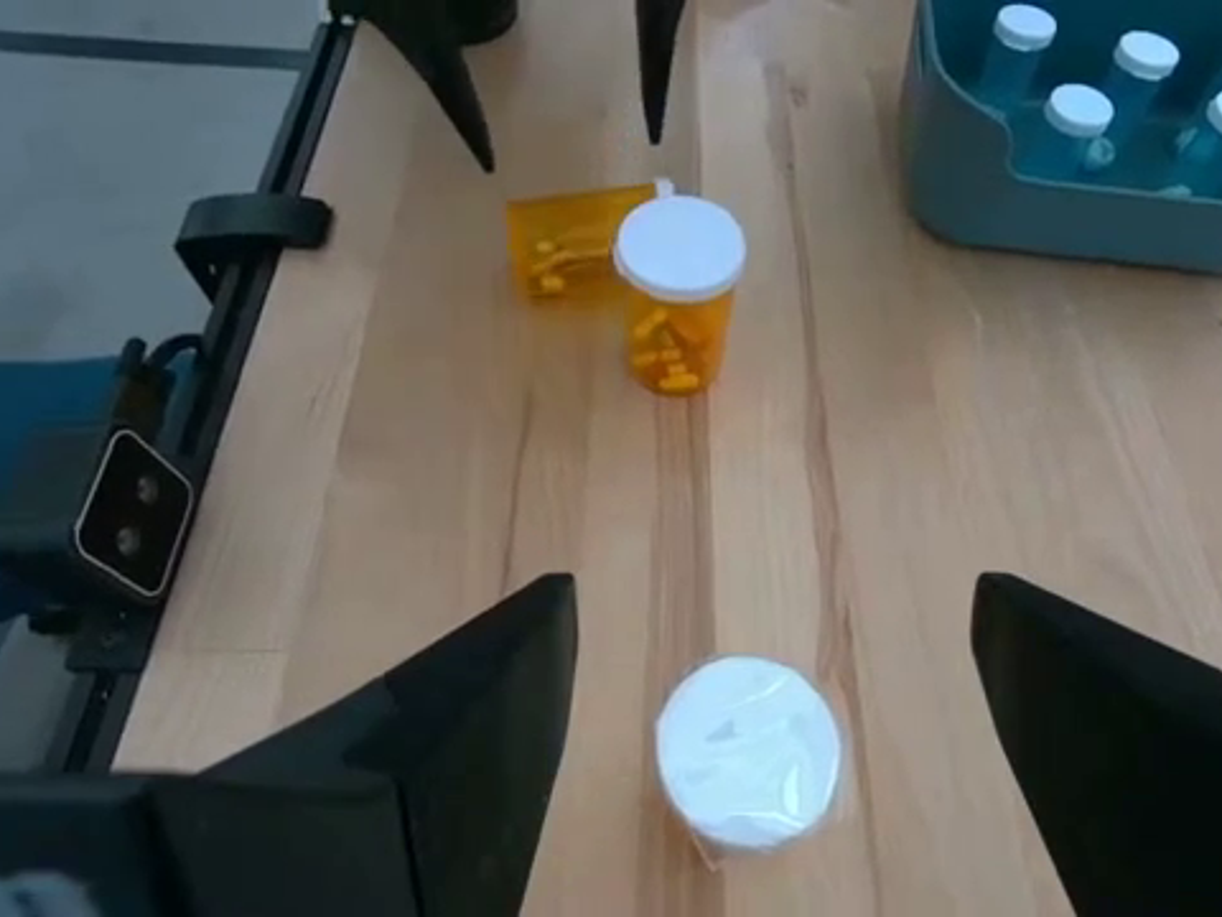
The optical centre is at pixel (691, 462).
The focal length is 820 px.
What are the coordinates, in m, of the bottle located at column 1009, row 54 in a camera-centered frame with axes x right, y forward, z up?
Answer:
(0.146, 0.376, 0.187)
